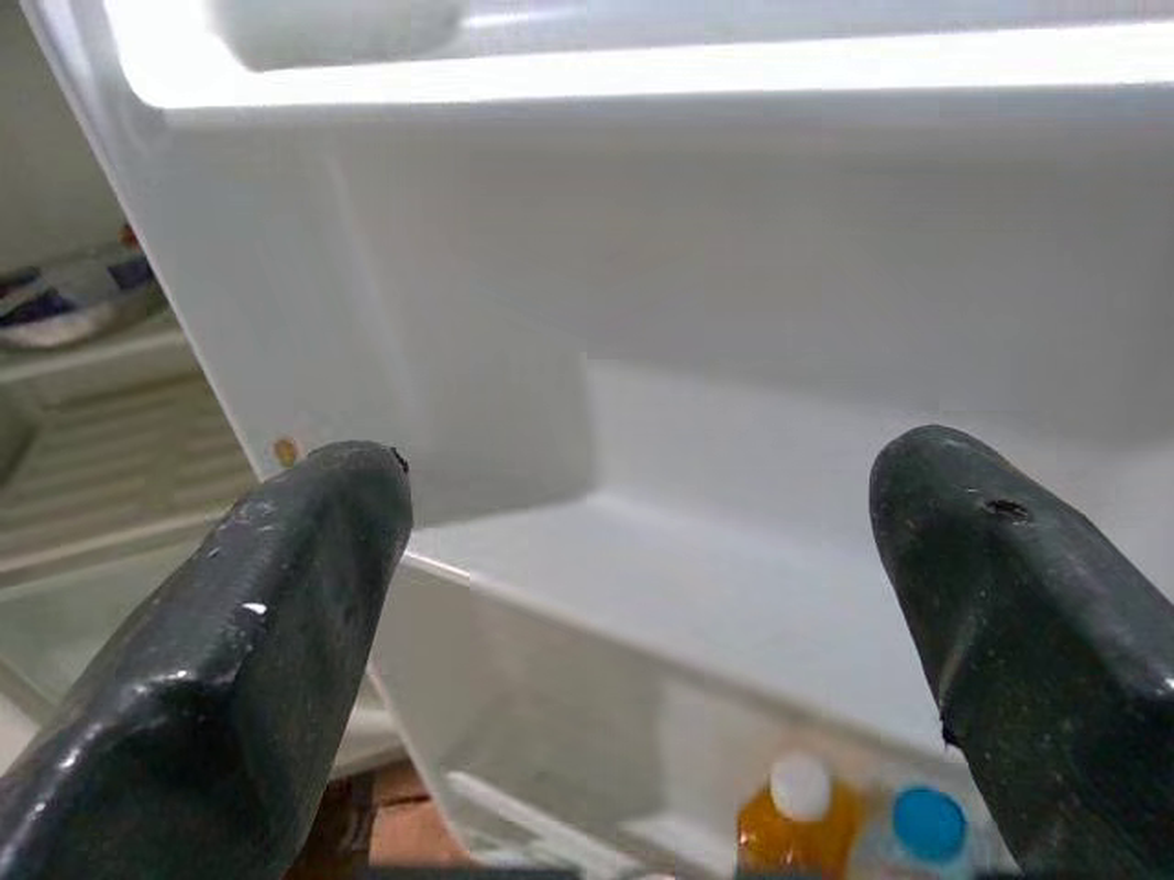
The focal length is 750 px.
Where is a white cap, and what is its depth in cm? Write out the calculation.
Location: (800, 780)
Opposite edges: (769, 786), (831, 786)
Size in pixels = 831 - 769 = 62 px
Physical size ≈ 3.3 cm
Distance from the camera = focal length · physical size / size in pixels = 750 · 3.3 / 62 = 39.9 cm
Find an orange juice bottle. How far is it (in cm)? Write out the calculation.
Location: (800, 824)
Opposite edges: (750, 801), (852, 841)
Size in pixels = √((852 - 750)² + (841 - 801)²) = 110 px
Physical size ≈ 5.7 cm
Distance from the camera = focal length · physical size / size in pixels = 750 · 5.7 / 110 = 38.9 cm
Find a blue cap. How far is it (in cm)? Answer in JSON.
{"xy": [927, 816], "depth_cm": 33.1}
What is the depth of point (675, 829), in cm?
51.7
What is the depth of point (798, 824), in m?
0.394
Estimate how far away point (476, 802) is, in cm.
53.4
